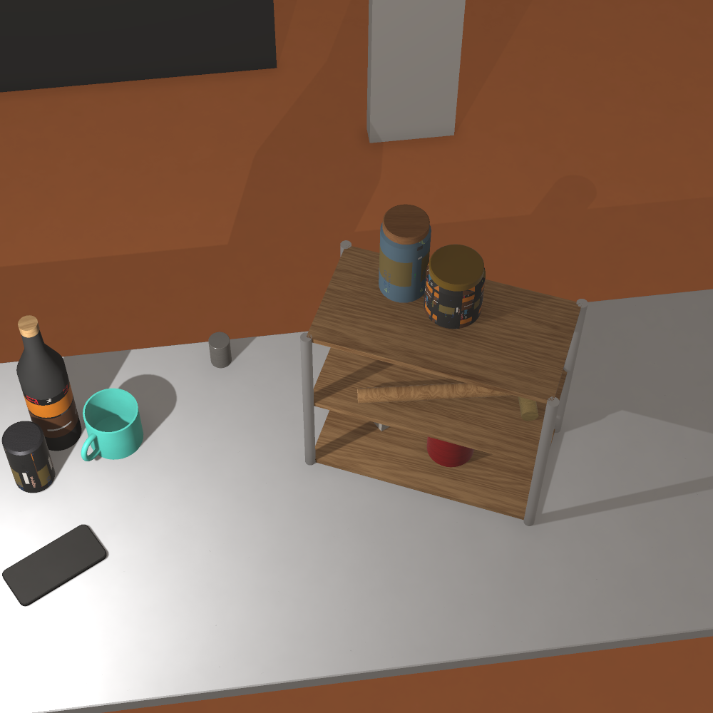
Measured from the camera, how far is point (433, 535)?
2.329m

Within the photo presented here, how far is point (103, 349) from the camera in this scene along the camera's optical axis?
3644mm

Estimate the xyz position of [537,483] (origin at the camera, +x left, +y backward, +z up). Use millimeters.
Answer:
(-282, -2235, -198)

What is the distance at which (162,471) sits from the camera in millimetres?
2398

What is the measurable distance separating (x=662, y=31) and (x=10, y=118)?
1961mm

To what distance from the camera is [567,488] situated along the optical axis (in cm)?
238.4

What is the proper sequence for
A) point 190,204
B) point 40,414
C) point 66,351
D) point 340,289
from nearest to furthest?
point 340,289 < point 40,414 < point 66,351 < point 190,204

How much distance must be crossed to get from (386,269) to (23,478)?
2.298 feet

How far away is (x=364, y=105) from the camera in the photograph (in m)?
4.175

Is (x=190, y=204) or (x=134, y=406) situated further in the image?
(x=190, y=204)

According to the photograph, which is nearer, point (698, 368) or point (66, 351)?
point (698, 368)

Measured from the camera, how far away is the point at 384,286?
2162 millimetres

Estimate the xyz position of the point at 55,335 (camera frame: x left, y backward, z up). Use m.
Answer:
(0.768, -3.669, 0.054)

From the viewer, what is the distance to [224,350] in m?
2.489

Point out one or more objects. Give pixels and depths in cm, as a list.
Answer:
- jar [404, 253]: 207.9 cm
- phone [54, 565]: 228.3 cm

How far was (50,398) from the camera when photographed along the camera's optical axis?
230.2cm

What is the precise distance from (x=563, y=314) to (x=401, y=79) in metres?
1.877

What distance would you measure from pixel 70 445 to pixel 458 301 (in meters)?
0.747
